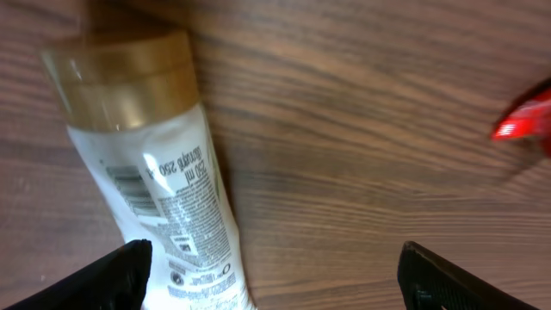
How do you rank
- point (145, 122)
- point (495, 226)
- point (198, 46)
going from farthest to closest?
1. point (495, 226)
2. point (198, 46)
3. point (145, 122)

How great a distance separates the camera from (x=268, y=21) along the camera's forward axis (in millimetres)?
128

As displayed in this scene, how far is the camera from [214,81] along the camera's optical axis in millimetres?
134

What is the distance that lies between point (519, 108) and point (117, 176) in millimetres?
239

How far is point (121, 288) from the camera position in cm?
7.9

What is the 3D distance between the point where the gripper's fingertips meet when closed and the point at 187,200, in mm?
41

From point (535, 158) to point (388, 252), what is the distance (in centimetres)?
13.2

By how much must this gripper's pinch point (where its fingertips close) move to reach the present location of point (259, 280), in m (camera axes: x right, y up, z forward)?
(-0.010, -0.058, 0.110)

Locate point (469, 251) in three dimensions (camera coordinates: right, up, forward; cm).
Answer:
(17.7, -8.8, 24.9)

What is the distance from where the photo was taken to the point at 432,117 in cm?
17.3

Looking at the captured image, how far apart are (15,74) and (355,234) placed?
21.2cm

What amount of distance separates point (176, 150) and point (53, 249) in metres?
0.117

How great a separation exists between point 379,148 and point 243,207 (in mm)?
92

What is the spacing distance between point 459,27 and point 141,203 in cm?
18.1

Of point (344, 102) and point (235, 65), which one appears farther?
point (344, 102)

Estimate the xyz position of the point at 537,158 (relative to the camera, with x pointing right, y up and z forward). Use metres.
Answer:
(0.204, -0.004, 0.213)

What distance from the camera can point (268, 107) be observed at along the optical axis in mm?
146

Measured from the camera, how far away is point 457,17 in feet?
0.483

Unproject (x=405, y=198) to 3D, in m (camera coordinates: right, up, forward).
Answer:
(0.095, -0.032, 0.200)

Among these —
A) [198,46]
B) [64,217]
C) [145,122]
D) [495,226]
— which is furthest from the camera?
[495,226]

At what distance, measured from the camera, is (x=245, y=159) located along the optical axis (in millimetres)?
157

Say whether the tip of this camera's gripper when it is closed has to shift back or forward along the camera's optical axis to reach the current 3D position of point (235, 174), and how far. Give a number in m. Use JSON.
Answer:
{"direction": "forward", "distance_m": 0.065}

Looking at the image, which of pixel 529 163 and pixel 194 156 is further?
pixel 529 163

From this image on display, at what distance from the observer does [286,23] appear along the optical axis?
0.426 feet

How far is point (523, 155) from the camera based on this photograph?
0.680 feet

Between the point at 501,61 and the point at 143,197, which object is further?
the point at 501,61

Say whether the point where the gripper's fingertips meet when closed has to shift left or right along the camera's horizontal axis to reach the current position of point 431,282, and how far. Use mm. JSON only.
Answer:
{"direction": "right", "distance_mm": 43}
